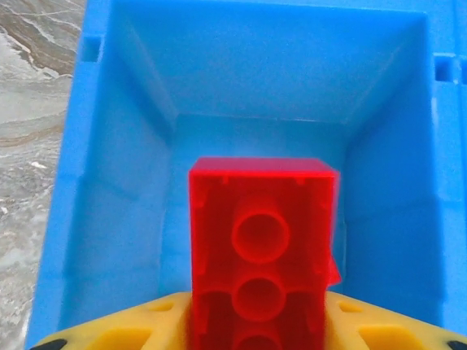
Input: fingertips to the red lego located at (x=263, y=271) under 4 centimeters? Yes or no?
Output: Yes
